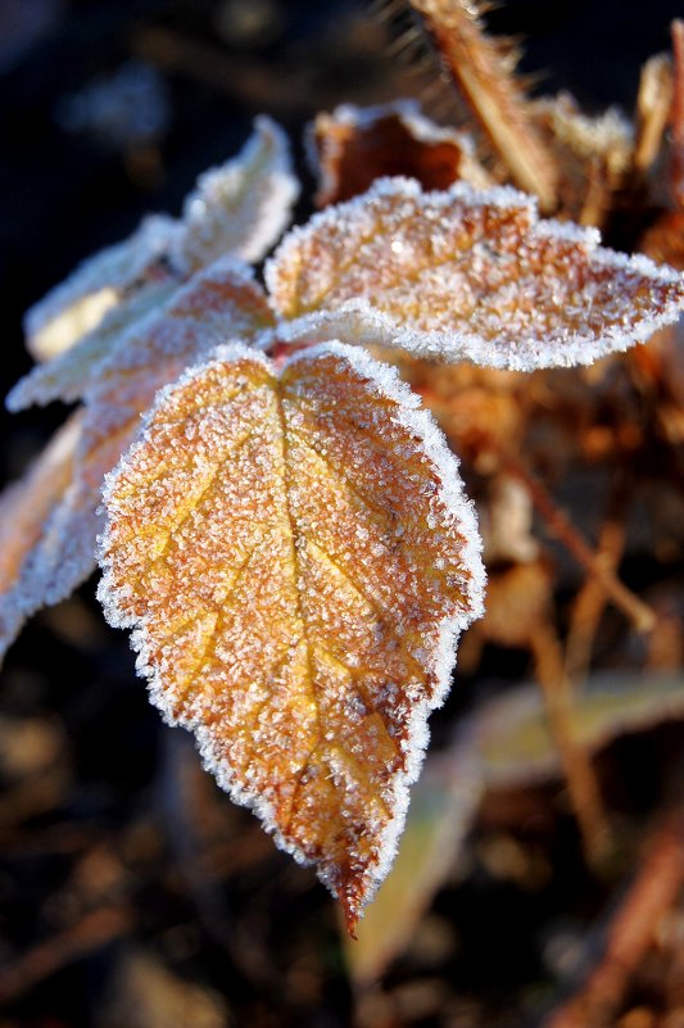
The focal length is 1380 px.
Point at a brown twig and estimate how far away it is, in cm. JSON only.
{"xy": [569, 745], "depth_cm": 17.5}
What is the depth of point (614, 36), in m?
0.230
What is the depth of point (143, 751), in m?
0.216
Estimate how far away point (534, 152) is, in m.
0.125
